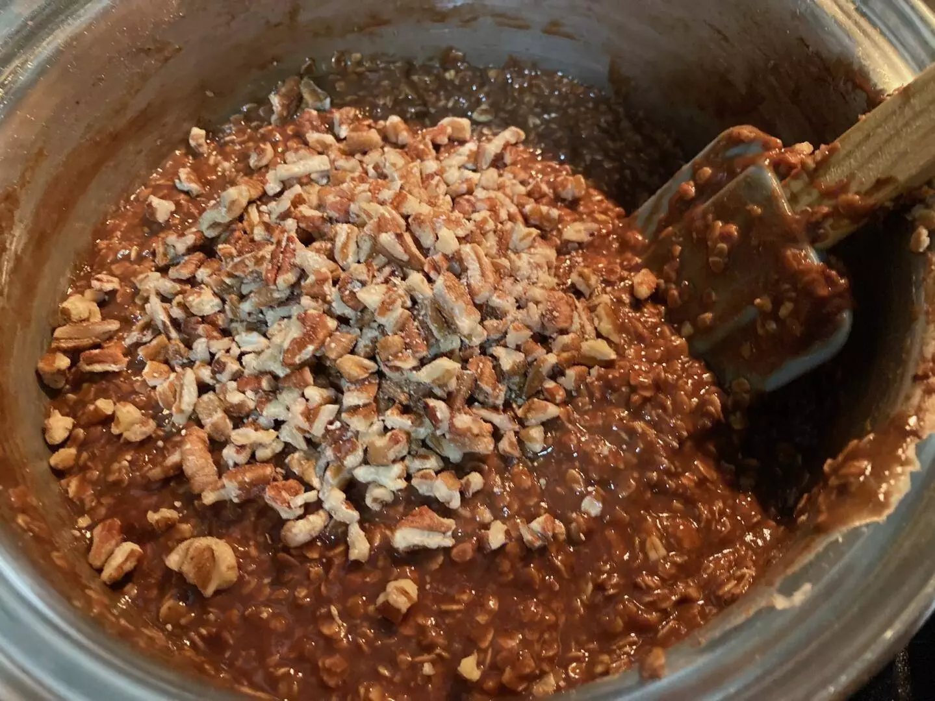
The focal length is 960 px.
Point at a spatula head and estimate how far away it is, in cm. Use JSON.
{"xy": [743, 270], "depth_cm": 23.0}
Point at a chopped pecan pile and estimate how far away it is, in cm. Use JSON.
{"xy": [351, 328], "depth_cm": 22.6}
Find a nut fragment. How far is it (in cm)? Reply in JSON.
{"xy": [204, 564], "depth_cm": 21.0}
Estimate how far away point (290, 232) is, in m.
0.236
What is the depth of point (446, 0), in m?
0.281
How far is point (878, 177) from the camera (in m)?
0.206
